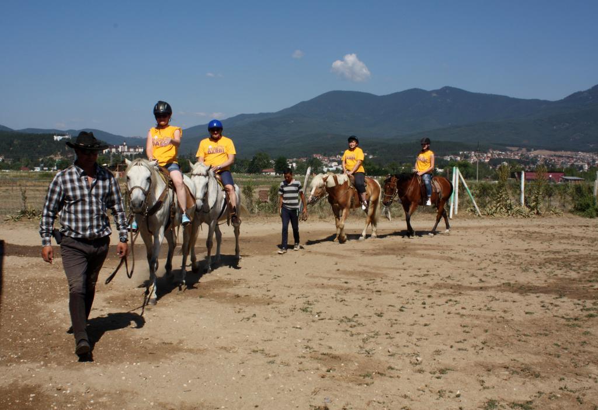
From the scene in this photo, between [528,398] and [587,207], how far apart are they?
76.0 ft

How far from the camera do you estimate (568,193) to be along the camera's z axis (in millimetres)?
27797

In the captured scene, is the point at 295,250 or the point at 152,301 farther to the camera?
the point at 295,250

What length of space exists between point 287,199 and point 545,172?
60.6ft

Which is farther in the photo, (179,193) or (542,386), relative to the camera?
(179,193)

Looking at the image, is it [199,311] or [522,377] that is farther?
[199,311]

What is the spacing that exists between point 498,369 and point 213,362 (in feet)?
10.7

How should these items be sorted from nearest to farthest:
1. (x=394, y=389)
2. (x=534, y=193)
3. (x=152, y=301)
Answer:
1. (x=394, y=389)
2. (x=152, y=301)
3. (x=534, y=193)

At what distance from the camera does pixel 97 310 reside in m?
7.68

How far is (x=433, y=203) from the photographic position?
17391 mm

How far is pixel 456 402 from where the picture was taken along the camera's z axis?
503 cm

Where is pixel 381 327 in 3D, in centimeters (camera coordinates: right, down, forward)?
(118, 176, 734)

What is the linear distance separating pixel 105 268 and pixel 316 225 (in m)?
10.5

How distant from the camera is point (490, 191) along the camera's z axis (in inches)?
1029

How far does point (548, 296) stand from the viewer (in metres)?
9.12

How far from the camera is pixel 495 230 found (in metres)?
18.4

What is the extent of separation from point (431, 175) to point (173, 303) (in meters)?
11.2

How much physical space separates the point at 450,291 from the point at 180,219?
5.13 metres

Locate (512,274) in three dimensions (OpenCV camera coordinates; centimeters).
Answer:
(459, 149, 1098)

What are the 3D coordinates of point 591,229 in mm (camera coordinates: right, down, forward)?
(10811, 918, 18906)

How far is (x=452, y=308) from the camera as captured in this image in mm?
8391

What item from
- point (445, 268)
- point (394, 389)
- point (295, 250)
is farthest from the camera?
point (295, 250)

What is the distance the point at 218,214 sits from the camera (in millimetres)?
10750
